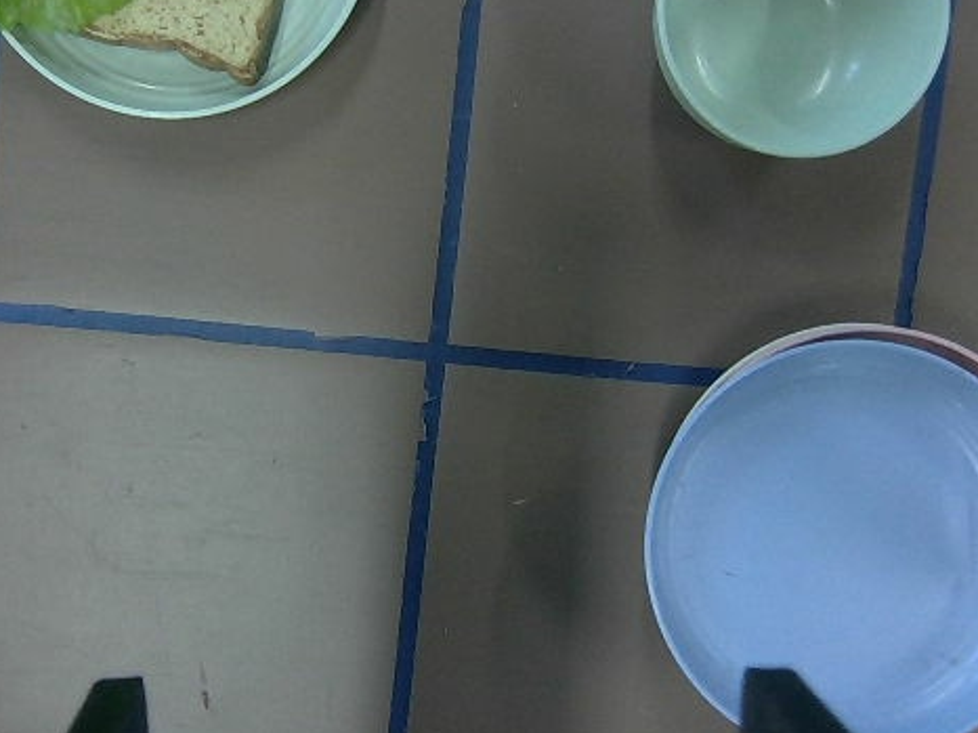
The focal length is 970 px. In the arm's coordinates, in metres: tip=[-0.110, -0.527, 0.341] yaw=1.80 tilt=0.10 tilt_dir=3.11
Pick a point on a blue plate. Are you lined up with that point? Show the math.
Blue plate: pixel (840, 536)
Spot straight below the gripper: (375, 446)
Gap right in the image ≈ 0.242 m
Gap up in the image ≈ -0.052 m
Image right, in the arm's axes = (cos(yaw), sin(yaw)) = (cos(1.80), sin(1.80)) = (-0.227, 0.974)
Image up, in the arm's axes = (-sin(yaw), cos(yaw)) = (-0.974, -0.227)
Move = gap right × image right + gap up × image up = 0.242 × (-0.227, 0.974) + (-0.052) × (-0.974, -0.227) = (-0.004, 0.248) m
Goal = tip + move = (-0.110, -0.527) + (-0.004, 0.248) = (-0.114, -0.279) m
Distance to move = √((-0.004)² + 0.248²) = 0.248 m
Lined up (within 0.02 m)? 0.248 ≥ 0.02, so no
